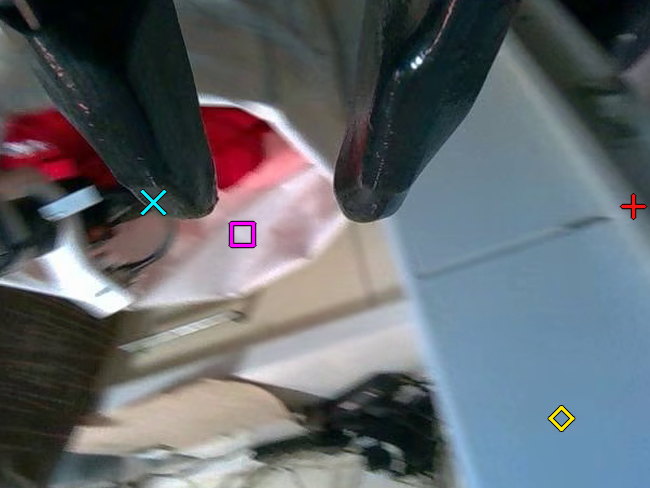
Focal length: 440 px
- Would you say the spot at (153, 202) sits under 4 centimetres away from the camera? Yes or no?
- No.
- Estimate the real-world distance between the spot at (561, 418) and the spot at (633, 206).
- 13.0 centimetres.
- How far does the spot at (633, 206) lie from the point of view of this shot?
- 25.9 centimetres.
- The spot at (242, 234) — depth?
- 54.7 centimetres.
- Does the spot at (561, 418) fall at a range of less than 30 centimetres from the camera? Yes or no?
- Yes.
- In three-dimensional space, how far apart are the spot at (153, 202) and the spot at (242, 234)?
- 46.8 centimetres.
